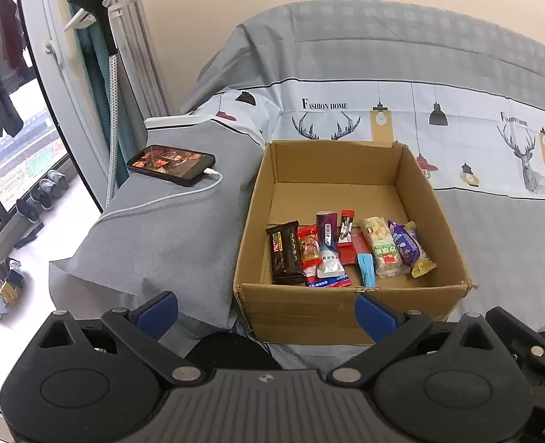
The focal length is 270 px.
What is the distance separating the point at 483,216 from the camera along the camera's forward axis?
479 mm

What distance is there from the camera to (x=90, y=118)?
80.7 cm

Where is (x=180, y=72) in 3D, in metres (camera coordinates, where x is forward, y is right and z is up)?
(0.931, -0.367, 0.601)

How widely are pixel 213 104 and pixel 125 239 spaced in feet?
1.490

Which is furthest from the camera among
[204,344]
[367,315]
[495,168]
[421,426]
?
[495,168]

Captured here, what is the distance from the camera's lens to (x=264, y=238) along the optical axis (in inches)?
17.80

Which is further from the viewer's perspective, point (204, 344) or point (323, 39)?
point (323, 39)

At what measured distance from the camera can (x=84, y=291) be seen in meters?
0.282

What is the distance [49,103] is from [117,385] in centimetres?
113.1

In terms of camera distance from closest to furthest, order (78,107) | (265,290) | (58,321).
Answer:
(58,321) < (265,290) < (78,107)

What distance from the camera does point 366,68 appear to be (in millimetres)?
626

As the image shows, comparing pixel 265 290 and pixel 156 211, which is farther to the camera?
pixel 156 211

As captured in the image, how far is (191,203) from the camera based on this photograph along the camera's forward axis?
373 millimetres

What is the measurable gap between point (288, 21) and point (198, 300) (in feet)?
2.432

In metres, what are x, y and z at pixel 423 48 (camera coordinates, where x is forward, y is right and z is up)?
(0.563, 0.422, 0.485)

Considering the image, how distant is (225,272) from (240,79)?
0.608 meters

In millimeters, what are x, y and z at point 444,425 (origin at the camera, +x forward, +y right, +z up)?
(35, 36, -41)

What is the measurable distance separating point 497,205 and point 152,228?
0.722m

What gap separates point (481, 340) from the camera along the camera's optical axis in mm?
67

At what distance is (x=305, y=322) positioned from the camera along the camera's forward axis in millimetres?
315

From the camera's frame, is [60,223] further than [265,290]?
Yes

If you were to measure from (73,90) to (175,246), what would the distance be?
91.1 cm

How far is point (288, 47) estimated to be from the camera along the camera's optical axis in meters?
0.637
